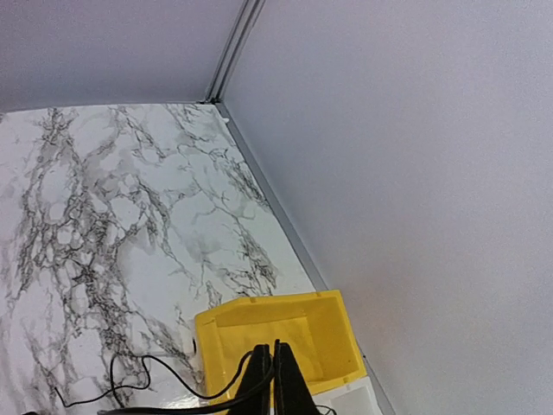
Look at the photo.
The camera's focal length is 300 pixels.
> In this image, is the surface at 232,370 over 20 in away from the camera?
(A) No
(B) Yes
A
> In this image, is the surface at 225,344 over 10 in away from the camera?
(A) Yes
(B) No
A
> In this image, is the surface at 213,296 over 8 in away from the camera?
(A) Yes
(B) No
A
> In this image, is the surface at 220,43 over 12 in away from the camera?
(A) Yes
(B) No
A
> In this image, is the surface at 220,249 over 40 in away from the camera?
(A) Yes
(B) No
B
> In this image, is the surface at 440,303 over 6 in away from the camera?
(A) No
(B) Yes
B
